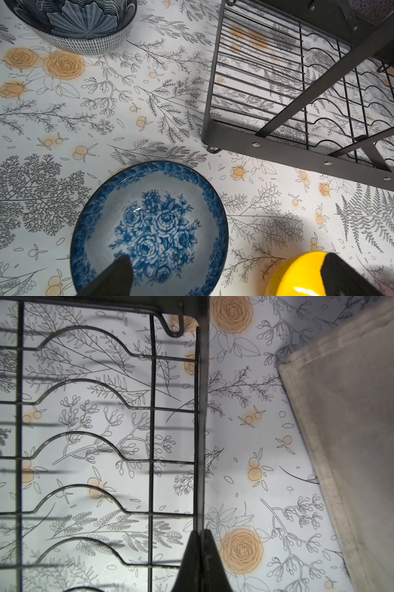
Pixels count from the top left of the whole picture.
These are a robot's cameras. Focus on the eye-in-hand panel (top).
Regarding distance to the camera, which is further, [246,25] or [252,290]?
[246,25]

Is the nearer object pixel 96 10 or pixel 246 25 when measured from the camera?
pixel 96 10

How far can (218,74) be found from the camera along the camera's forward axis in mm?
296

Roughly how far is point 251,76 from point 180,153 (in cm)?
17.0

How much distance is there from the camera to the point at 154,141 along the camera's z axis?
24.6cm

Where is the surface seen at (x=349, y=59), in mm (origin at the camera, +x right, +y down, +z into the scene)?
(92, -50, 106)

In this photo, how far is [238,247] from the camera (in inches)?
8.69

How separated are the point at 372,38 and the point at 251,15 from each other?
1.044 feet

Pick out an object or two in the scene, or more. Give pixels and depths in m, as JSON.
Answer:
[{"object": "bench", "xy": [34, 115], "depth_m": 0.232}, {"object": "blue floral bowl", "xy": [152, 230], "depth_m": 0.206}]

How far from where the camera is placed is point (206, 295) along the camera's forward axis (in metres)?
0.153

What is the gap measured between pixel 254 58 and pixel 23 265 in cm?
36.8

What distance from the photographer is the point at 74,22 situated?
0.861ft

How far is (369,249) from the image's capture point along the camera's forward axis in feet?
0.811

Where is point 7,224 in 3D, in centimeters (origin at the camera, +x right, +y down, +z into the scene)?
(-16.3, 6.3, 19.7)

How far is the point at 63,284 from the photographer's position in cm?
18.8

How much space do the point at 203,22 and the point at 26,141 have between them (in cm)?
28.1

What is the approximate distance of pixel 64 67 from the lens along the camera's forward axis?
0.843ft

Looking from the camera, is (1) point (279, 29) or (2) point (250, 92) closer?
(2) point (250, 92)
